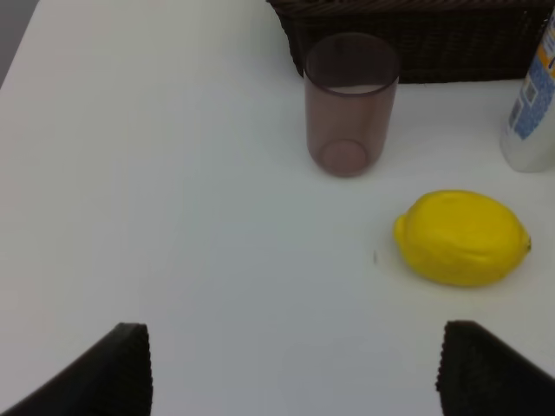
> Depth-wise, the point at x=329, y=133 or the point at x=68, y=135: which comes first?
That would be the point at x=329, y=133.
> How far does the camera sit from the point at x=225, y=36?
54.0 cm or so.
> I need to know which is nearer the camera, the point at x=260, y=156 or the point at x=224, y=387.
The point at x=224, y=387.
> What depth would a depth sensor at the camera report for the point at x=247, y=251?
About 39.1 cm.
